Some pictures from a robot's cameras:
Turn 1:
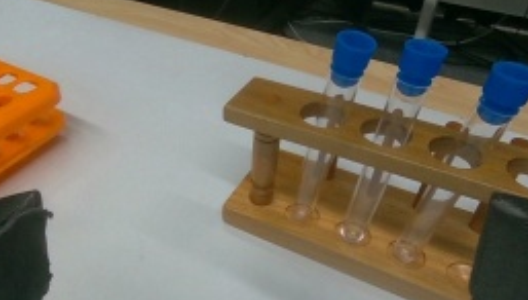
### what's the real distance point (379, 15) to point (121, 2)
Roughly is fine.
1714 mm

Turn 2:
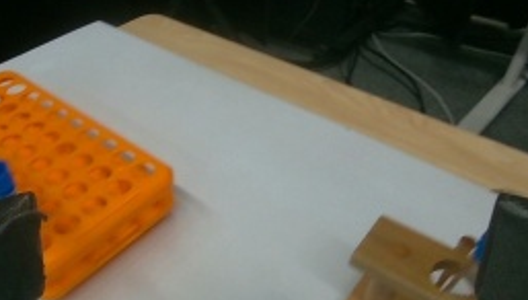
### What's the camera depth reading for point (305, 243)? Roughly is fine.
336 mm

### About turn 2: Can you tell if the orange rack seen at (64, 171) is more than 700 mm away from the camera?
no

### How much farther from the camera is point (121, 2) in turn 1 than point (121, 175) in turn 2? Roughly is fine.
287 mm

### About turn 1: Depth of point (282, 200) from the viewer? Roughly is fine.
271 mm

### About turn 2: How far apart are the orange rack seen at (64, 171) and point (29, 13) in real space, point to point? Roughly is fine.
1042 mm

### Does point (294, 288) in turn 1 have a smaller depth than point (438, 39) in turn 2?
yes

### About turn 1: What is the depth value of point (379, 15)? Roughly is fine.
2116 mm

